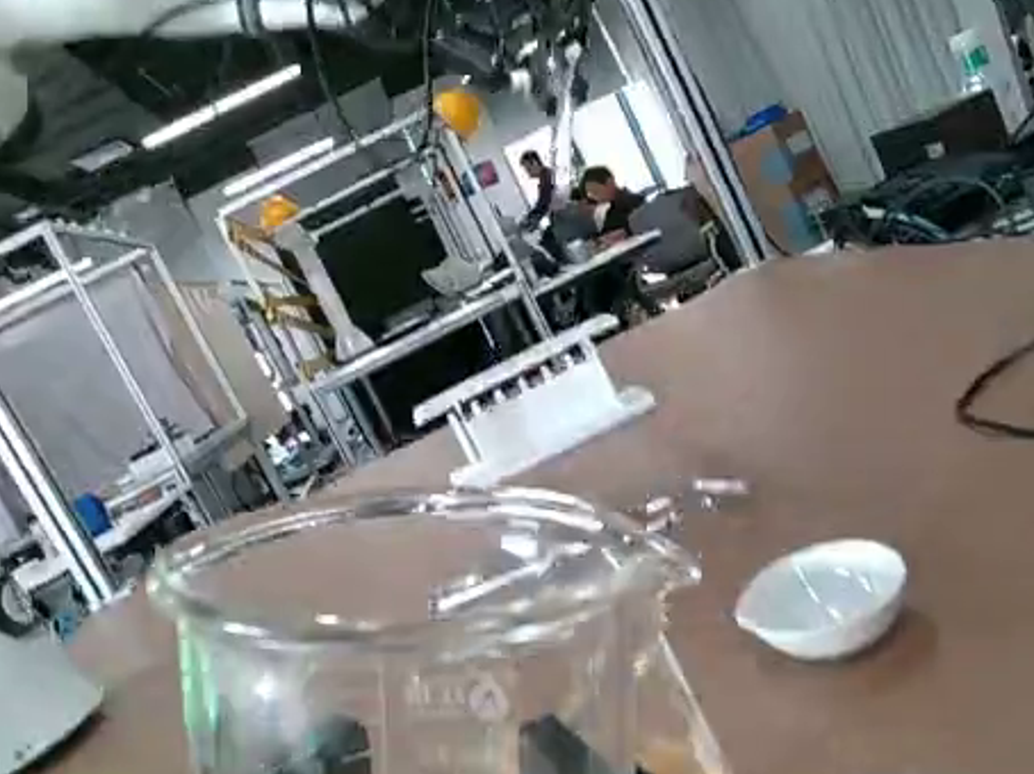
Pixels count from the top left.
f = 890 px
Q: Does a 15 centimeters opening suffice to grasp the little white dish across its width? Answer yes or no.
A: Yes
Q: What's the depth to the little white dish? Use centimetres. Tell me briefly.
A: The camera is 35.6 centimeters from the little white dish.
